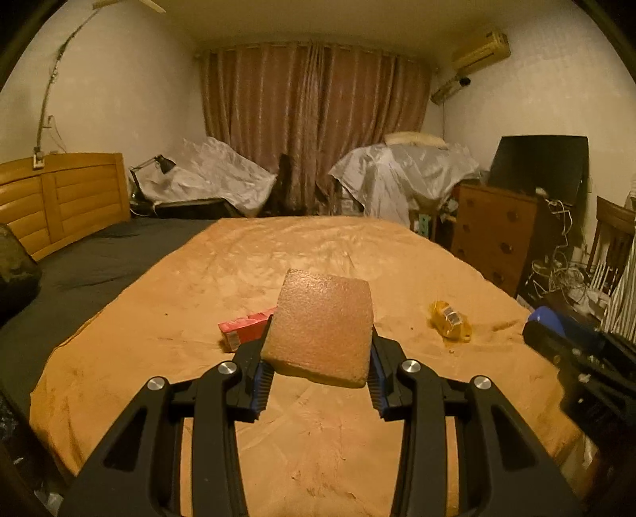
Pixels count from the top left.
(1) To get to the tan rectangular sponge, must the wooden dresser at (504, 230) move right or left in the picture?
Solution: left
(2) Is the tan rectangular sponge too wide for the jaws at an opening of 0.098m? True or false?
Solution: false
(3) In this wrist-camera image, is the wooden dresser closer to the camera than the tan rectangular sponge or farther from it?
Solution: farther
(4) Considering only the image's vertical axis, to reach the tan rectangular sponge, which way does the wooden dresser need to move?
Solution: down
